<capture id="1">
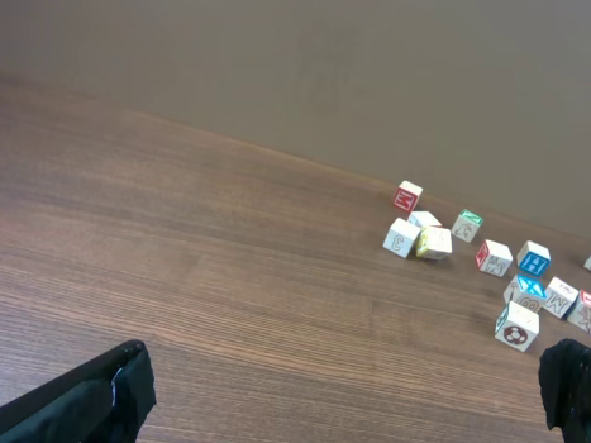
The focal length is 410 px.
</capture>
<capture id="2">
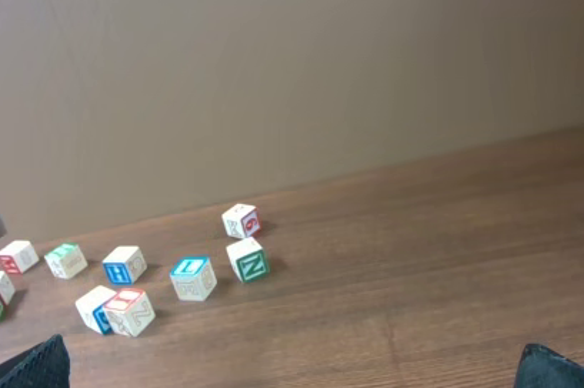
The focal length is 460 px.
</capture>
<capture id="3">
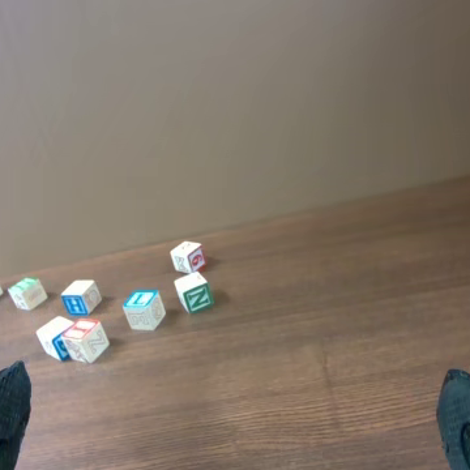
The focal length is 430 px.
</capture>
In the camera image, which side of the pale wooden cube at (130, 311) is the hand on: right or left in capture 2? right
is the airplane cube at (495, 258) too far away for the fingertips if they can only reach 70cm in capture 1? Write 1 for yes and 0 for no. 0
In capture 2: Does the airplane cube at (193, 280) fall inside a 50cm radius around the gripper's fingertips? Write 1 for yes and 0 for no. 1
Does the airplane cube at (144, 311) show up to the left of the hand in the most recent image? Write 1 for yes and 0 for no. 1
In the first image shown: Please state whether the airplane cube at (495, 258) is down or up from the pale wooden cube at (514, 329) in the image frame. up
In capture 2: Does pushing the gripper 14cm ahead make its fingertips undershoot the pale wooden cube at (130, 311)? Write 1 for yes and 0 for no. 1
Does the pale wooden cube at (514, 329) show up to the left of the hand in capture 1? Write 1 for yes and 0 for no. 0
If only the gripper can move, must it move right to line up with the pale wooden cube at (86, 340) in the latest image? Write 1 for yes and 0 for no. 0
